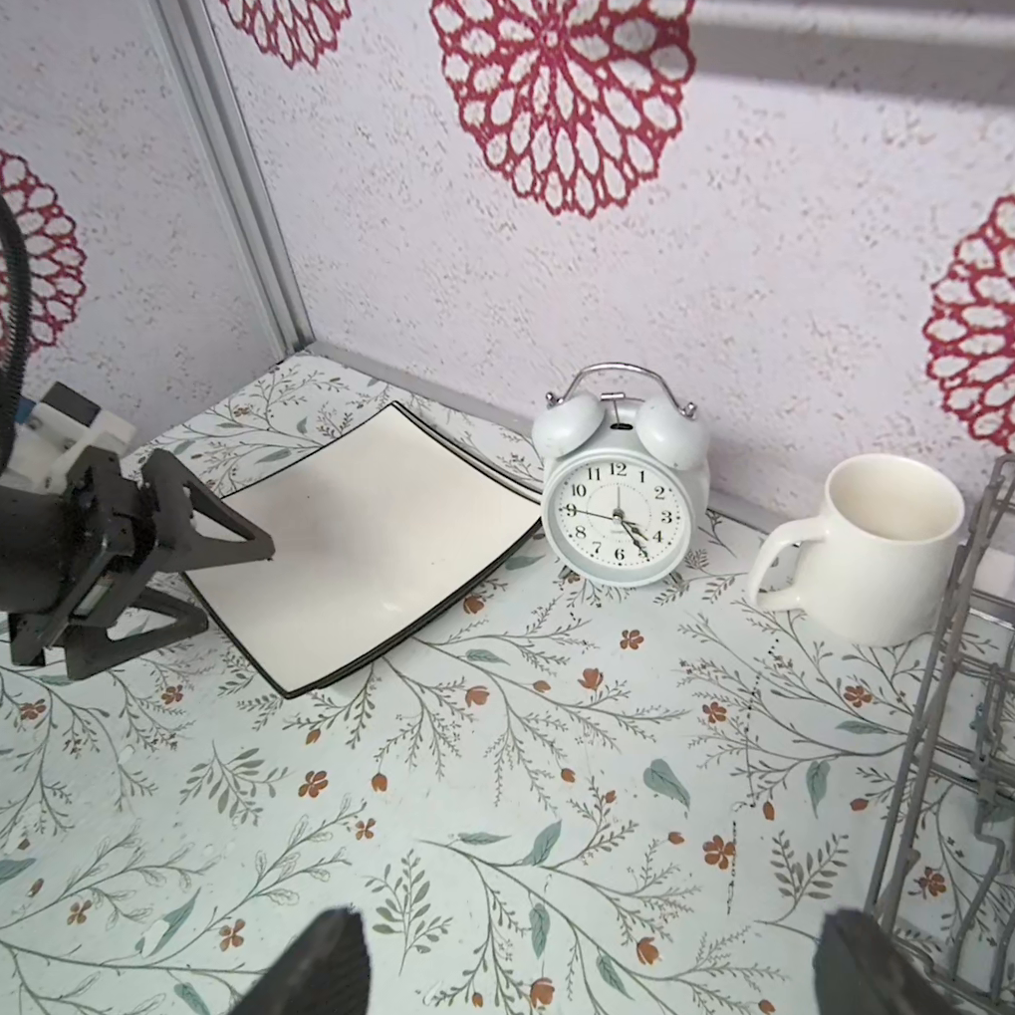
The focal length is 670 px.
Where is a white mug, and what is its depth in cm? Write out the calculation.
Position in the image: (876, 543)
Edges: (794, 520), (949, 573)
Span in the image = sqrt((949 - 794)^2 + (573 - 520)^2) = 164 px
Actual span: about 9.4 cm
Distance from the camera = focal length * actual span / span in the image = 670 * 9.4 / 164 = 38.4 cm
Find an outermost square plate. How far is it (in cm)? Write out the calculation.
Position in the image: (391, 518)
Edges: (225, 631), (470, 456)
Span in the image = sqrt((470 - 225)^2 + (631 - 456)^2) = 301 px
Actual span: about 23.7 cm
Distance from the camera = focal length * actual span / span in the image = 670 * 23.7 / 301 = 52.8 cm
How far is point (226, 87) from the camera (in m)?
0.626
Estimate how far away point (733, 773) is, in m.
0.391
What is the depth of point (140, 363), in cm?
67.8
